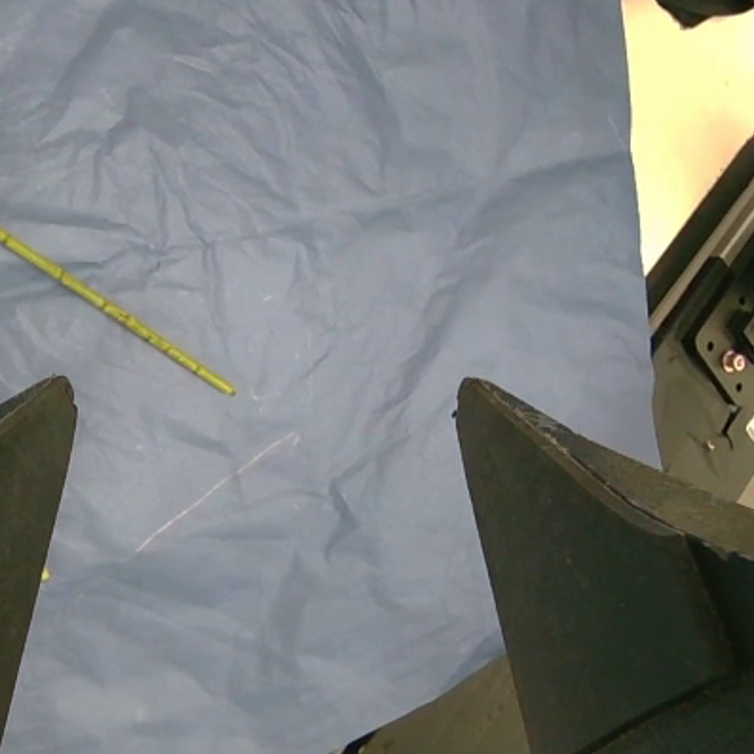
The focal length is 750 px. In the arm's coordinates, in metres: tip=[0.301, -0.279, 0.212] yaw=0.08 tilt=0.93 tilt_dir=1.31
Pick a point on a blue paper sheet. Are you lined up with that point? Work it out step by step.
Blue paper sheet: at (295, 90)
Going straight down, the gripper lands at: (91, 336)
Offset right in the image ~ 0.096 m
Offset up in the image ~ 0.115 m
Image right, in the arm's axes = (cos(yaw), sin(yaw)) = (cos(0.08), sin(0.08)) = (0.997, 0.080)
Image up, in the arm's axes = (-sin(yaw), cos(yaw)) = (-0.080, 0.997)
Move = offset right * image right + offset up * image up = 0.096 * (0.997, 0.080) + 0.115 * (-0.080, 0.997) = (0.087, 0.122) m
Target = tip + move = (0.301, -0.279) + (0.087, 0.122) = (0.388, -0.157) m
Distance to move = sqrt(0.087**2 + 0.122**2) = 0.150 m
Lined up (within 0.02 m)? 0.150 >= 0.02, so no
